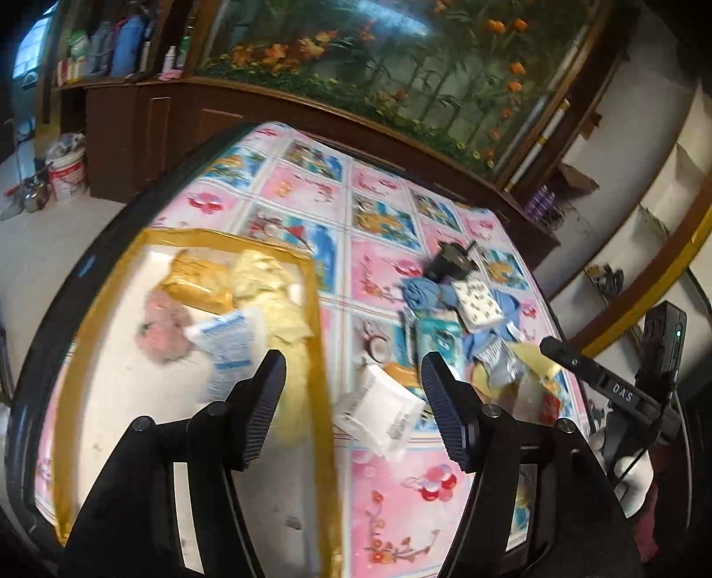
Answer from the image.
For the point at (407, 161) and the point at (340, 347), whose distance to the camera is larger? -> the point at (407, 161)
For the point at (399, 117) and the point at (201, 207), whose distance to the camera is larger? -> the point at (399, 117)
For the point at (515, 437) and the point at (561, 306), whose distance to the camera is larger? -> the point at (561, 306)
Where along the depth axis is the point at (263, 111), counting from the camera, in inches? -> 41.1 inches
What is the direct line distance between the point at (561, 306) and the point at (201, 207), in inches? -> 67.7 inches
